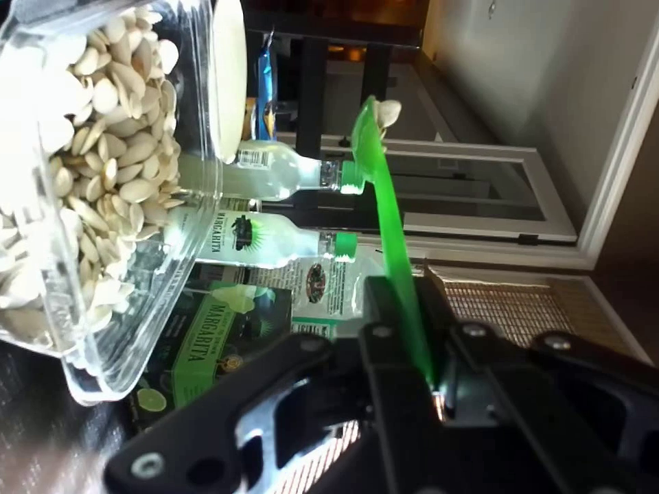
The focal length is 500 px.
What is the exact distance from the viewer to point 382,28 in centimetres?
98.0

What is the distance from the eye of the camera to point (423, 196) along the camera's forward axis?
10.265 feet

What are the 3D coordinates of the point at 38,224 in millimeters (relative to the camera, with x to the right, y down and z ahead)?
(-94, -7, 159)

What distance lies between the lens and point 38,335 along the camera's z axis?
176 millimetres

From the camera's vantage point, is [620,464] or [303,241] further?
[303,241]

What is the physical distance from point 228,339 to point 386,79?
77.2 cm

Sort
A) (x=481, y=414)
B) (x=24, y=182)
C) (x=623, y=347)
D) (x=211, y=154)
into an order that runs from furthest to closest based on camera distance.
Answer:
(x=623, y=347), (x=211, y=154), (x=24, y=182), (x=481, y=414)

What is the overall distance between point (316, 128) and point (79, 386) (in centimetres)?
91.5

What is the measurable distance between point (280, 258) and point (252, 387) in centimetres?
32.9

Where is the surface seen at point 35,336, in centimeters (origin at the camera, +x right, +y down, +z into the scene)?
(-10.5, 3.2, 17.5)

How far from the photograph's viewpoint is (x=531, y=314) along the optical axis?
7.231ft

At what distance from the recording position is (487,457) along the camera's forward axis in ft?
0.290

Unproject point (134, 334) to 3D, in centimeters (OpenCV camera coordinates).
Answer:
(-8.7, 3.9, 22.1)

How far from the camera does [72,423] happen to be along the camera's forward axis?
0.935ft

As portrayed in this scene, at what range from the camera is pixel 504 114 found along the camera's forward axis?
141.38 inches

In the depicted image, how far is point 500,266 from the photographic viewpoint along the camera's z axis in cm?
247.7

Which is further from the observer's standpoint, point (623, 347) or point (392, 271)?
point (623, 347)

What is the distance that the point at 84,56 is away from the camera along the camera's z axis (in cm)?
19.7

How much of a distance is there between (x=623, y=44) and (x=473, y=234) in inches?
41.40

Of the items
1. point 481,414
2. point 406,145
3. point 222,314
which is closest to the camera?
point 481,414

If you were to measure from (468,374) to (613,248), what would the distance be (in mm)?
2606

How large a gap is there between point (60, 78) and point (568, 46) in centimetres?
311.3

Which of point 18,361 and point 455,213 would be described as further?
point 455,213
